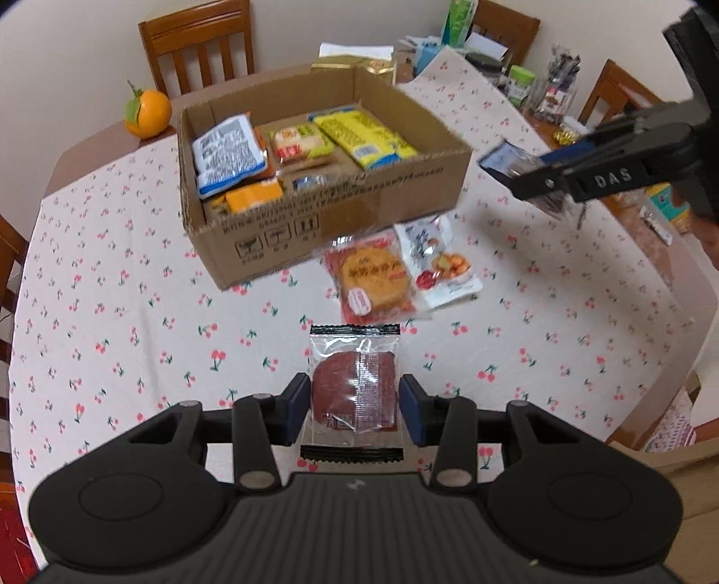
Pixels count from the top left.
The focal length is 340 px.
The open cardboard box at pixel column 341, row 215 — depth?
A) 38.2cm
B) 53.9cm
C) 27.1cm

C

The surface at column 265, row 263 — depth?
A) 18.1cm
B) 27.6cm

B

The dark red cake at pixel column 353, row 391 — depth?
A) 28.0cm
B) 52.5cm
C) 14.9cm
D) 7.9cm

C

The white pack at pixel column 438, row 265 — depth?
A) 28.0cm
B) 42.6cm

A

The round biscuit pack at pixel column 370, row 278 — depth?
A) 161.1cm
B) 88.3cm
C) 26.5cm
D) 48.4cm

C

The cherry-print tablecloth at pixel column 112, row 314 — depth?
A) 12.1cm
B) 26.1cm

B

